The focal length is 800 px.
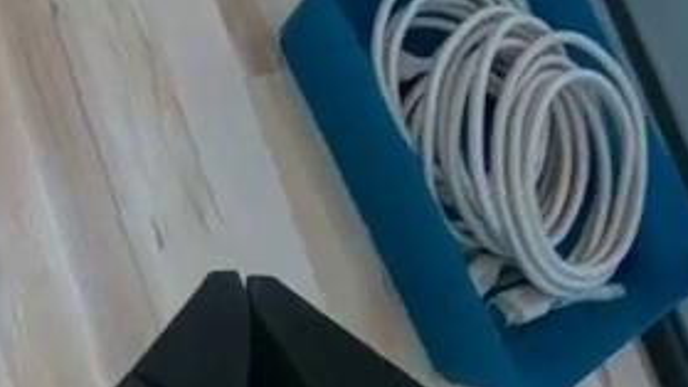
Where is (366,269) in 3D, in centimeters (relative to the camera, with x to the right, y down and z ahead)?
(1.0, 4.4, 47.7)

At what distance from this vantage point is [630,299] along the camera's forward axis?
1.735ft

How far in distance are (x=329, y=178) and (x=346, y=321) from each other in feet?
0.27

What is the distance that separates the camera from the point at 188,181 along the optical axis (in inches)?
16.69

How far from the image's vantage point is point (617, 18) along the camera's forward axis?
7.146ft

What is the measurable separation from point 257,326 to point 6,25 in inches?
13.91

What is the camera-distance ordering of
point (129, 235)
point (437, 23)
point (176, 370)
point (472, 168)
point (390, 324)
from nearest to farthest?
point (176, 370)
point (129, 235)
point (472, 168)
point (390, 324)
point (437, 23)

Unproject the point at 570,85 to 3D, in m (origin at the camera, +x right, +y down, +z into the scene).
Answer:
(0.130, -0.065, 0.511)

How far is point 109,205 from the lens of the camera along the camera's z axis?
396 millimetres

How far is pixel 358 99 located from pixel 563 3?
178mm

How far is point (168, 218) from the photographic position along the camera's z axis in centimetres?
41.3

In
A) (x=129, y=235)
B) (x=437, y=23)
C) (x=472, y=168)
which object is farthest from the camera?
(x=437, y=23)

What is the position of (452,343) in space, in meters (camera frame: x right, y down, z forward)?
(0.056, 0.082, 0.464)

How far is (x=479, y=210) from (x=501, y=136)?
41 mm

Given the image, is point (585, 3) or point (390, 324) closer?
point (390, 324)

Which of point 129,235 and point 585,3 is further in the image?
point 585,3

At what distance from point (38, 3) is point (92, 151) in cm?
8.5

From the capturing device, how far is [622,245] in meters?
0.52

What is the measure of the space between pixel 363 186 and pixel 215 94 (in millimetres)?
99

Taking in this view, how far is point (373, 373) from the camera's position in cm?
7.7

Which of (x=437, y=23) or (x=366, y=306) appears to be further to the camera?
(x=437, y=23)

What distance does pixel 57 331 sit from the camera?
0.37m

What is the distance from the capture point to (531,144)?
448 millimetres
